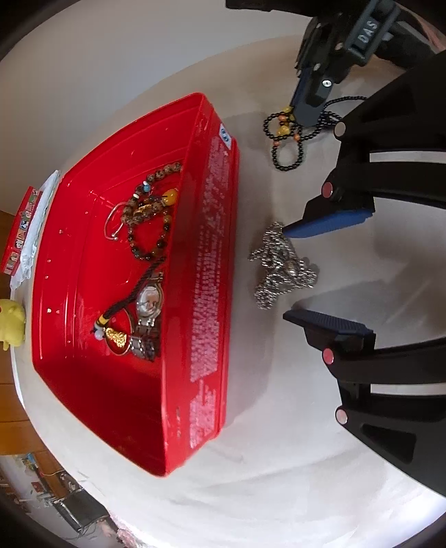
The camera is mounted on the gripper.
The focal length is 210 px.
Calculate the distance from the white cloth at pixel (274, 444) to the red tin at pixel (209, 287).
0.118 metres
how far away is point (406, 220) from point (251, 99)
0.203 metres
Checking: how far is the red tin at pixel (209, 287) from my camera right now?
0.113 metres
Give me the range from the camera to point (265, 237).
0.140 metres
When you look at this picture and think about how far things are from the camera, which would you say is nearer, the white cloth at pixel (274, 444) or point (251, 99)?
the white cloth at pixel (274, 444)
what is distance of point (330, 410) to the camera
0.101 metres
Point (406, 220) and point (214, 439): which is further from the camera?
point (214, 439)
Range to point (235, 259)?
0.146 metres
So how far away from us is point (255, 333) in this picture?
0.130 metres
